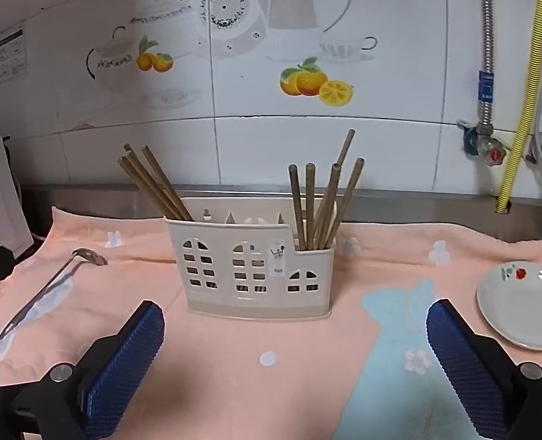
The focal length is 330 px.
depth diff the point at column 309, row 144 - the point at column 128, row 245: -79 millimeters
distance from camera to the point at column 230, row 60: 422 millimeters
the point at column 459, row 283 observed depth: 429 millimeters
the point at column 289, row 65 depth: 413 millimeters
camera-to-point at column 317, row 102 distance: 432 millimeters
